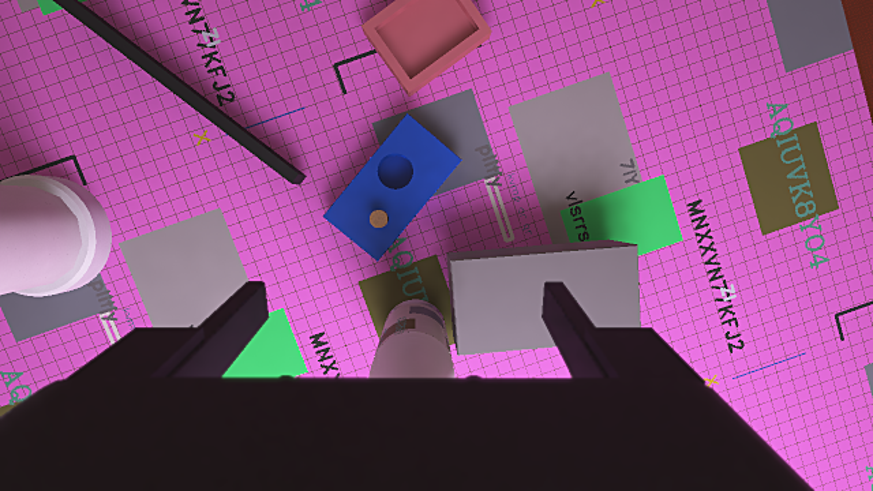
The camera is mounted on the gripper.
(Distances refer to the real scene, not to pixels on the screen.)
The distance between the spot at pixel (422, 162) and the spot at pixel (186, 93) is 17.5 centimeters.
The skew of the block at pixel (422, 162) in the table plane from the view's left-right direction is 50 deg.
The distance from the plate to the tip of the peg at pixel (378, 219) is 1.0 centimeters.
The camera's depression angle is 85 deg.
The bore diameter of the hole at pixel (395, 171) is 2.6 centimeters.
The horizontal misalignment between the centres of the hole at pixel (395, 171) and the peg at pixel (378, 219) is 3.7 centimeters.
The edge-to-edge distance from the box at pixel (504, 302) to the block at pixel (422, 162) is 3.8 centimeters.
